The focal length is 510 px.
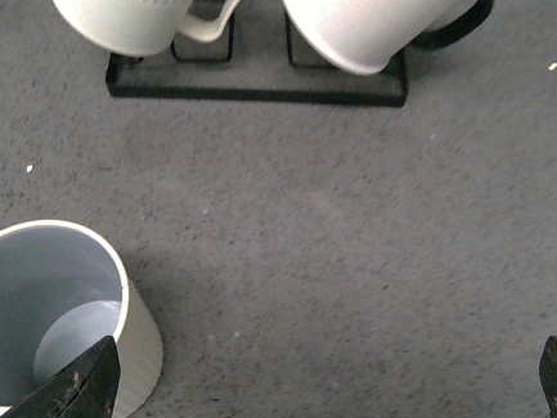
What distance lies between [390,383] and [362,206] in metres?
0.117

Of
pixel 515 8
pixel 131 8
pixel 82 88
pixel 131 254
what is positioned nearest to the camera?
pixel 131 8

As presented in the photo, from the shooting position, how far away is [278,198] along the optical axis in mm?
347

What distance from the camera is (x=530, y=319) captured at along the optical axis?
307 mm

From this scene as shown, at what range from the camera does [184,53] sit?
1.336 feet

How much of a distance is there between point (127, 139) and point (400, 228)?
20.1 cm

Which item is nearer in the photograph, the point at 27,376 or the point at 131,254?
the point at 27,376

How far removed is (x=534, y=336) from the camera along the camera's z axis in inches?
11.90

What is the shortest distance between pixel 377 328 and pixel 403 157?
0.130 metres

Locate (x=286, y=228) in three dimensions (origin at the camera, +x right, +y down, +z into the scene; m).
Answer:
(0.005, 0.013, 0.335)

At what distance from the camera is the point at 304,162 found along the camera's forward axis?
36.2cm

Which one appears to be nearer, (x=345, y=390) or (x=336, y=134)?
(x=345, y=390)

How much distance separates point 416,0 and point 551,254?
18.3 centimetres

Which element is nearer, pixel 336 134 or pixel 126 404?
pixel 126 404

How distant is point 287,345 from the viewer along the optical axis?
0.296 meters

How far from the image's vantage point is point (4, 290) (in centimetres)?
24.8

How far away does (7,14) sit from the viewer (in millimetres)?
432

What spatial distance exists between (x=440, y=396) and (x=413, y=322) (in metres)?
0.045

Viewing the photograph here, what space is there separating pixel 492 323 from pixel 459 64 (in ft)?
0.710

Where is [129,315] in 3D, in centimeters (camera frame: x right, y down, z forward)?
(-6.3, 4.5, 21.5)

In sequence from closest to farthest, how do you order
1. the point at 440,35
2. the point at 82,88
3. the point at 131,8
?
1. the point at 131,8
2. the point at 440,35
3. the point at 82,88

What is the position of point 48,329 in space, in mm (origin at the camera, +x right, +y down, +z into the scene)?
(-136, 71, 297)

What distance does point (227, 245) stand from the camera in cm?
32.8
